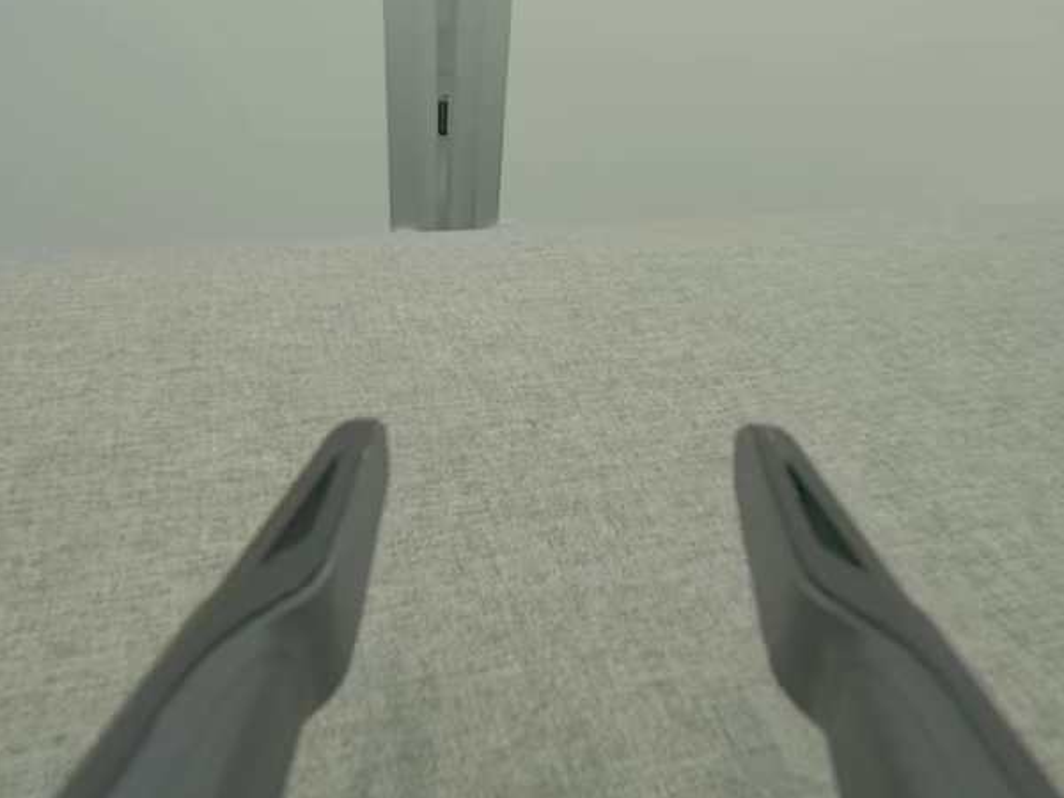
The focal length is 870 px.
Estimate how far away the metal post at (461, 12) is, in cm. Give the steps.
Actual size ≈ 7.8 cm
Edges: (383, 12), (511, 12)
Size in the image = 511 - 383 = 128 px
Distance = focal length · actual size / size in the image = 870 · 7.8 / 128 = 53.0 cm
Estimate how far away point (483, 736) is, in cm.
12.1
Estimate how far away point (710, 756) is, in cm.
12.0
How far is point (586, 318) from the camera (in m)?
0.229
